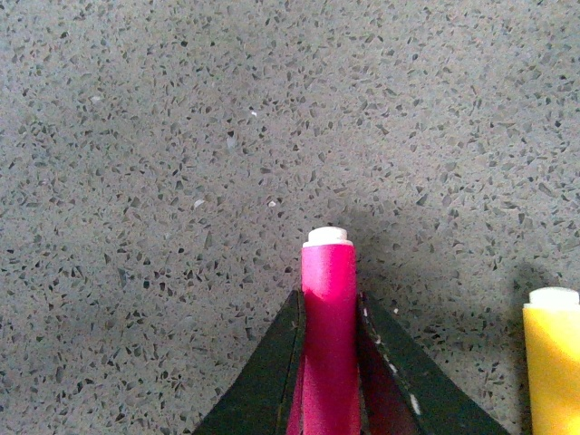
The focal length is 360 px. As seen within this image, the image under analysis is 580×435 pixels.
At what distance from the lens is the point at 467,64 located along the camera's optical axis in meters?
0.124

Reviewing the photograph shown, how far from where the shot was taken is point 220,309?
0.362 feet

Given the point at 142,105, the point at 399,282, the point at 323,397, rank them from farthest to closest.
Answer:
the point at 142,105
the point at 399,282
the point at 323,397

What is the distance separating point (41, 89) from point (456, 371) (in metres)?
0.172

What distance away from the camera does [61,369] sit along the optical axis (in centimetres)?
11.1

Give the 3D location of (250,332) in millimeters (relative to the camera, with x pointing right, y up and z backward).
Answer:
(-12, -33, -108)

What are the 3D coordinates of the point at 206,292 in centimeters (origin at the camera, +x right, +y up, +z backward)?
(-2.6, -2.2, -11.2)

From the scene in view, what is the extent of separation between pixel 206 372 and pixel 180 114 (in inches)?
3.41

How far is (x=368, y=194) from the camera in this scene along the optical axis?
0.116 meters

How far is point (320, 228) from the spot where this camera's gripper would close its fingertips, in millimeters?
22

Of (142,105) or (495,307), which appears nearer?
(495,307)

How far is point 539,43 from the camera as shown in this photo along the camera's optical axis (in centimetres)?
12.4

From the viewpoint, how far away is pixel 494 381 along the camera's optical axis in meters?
0.101

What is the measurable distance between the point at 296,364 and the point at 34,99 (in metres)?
0.137

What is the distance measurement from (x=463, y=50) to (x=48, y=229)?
0.156 meters

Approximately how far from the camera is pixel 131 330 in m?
0.112

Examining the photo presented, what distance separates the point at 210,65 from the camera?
0.432 feet

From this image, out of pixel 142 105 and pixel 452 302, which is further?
pixel 142 105

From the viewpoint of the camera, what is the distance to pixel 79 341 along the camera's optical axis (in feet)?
0.368

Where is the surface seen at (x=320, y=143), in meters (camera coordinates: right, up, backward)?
(0.010, 0.026, -0.121)

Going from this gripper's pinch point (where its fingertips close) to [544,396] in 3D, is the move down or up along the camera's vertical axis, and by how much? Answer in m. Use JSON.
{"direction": "down", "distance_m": 0.021}

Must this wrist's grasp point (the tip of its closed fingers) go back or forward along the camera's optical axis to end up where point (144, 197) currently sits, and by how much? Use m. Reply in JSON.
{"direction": "forward", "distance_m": 0.020}

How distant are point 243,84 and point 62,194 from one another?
0.241ft

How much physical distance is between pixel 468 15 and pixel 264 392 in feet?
0.465

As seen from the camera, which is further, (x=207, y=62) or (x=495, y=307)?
(x=207, y=62)

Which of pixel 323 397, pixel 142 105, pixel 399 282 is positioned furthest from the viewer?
pixel 142 105

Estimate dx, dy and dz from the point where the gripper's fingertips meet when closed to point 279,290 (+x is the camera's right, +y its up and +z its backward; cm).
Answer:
(-1.1, 0.2, -1.0)
